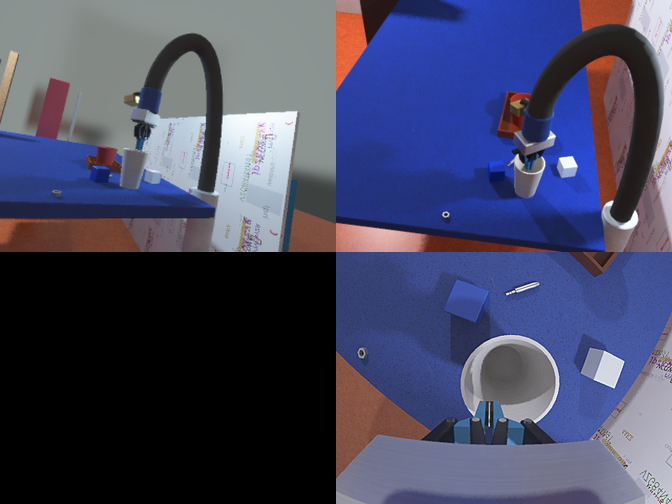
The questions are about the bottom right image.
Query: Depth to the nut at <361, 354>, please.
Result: Roughly 22.9 centimeters from the viewpoint.
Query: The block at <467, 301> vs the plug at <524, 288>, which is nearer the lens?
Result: It's the block.
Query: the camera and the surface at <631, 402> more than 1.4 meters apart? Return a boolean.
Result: false
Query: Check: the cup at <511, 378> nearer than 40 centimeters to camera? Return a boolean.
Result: true
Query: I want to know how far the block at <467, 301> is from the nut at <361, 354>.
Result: I'd say 19.9 centimeters.
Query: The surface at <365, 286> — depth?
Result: Looks like 20.7 centimeters.
